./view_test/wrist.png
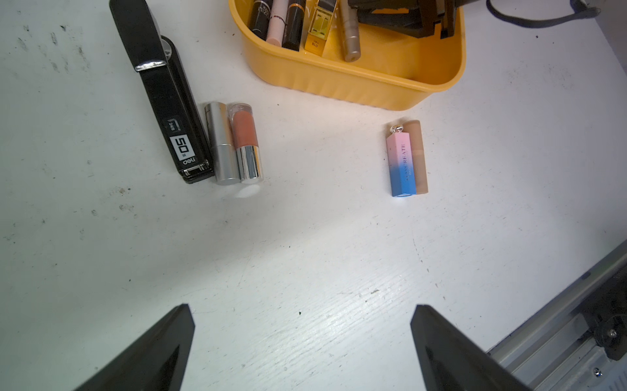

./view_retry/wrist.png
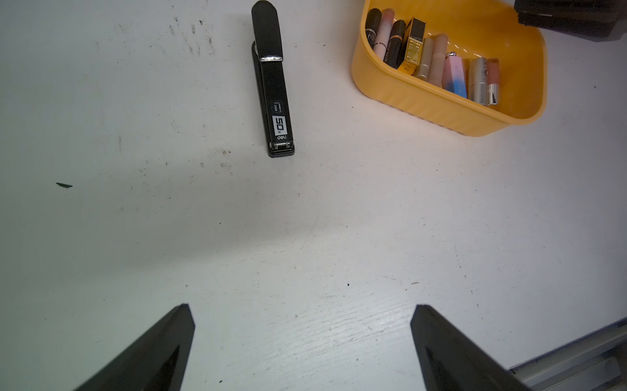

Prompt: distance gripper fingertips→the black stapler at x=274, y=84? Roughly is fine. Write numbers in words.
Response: Twenty-one centimetres

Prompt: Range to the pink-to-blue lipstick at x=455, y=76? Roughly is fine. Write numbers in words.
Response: Thirty centimetres

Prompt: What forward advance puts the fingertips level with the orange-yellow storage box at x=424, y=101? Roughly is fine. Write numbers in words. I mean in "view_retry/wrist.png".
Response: Twenty-two centimetres

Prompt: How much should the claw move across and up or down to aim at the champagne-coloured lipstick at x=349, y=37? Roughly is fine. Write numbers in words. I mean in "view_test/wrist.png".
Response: Right: five centimetres, then up: twelve centimetres

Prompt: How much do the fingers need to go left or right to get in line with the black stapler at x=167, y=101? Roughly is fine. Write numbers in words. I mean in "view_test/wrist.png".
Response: Left: twelve centimetres

